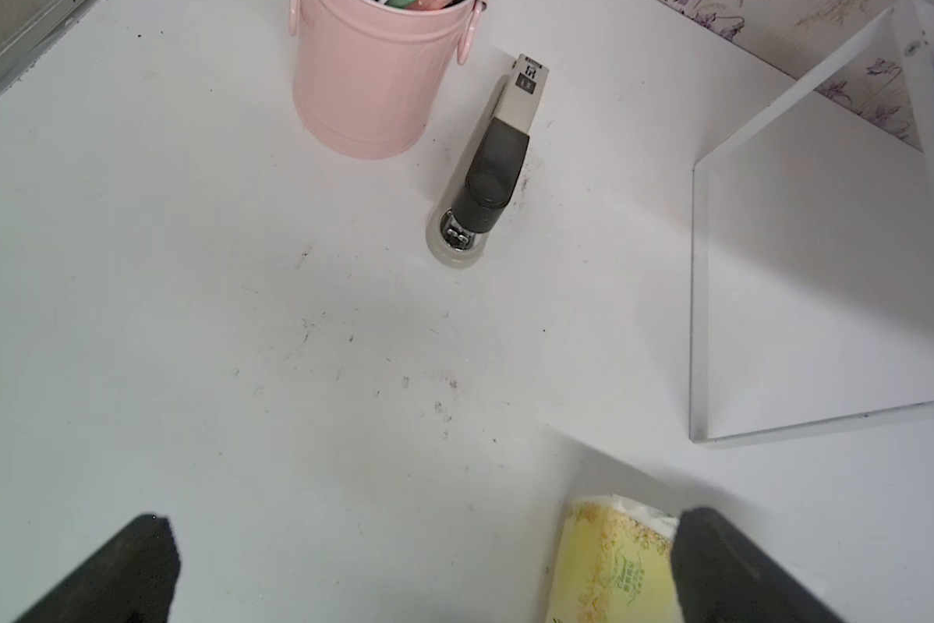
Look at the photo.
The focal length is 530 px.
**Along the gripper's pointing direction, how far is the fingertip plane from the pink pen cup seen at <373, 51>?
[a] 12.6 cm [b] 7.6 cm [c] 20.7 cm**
[c] 20.7 cm

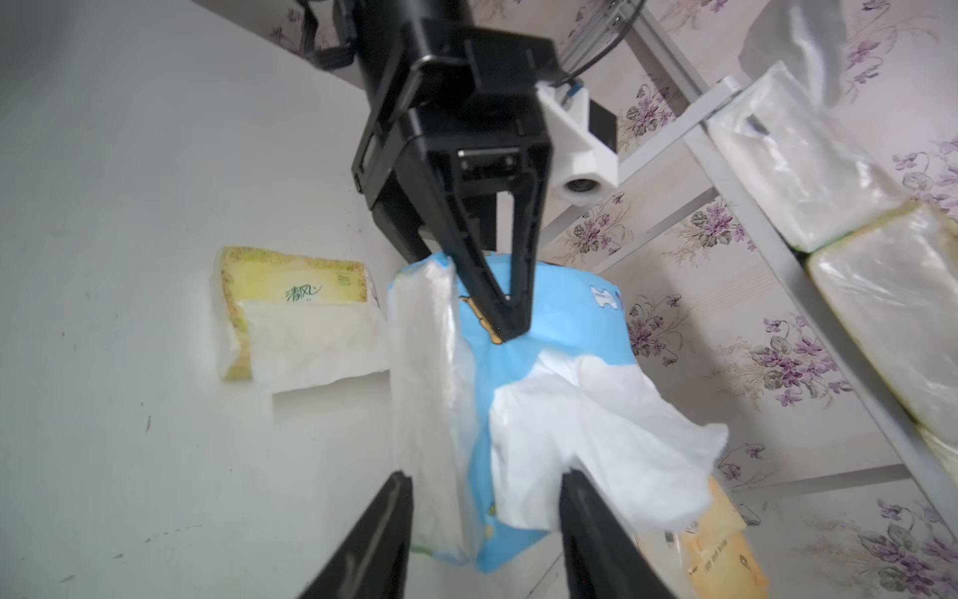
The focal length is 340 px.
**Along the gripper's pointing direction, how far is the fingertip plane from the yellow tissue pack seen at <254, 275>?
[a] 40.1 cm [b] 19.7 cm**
[b] 19.7 cm

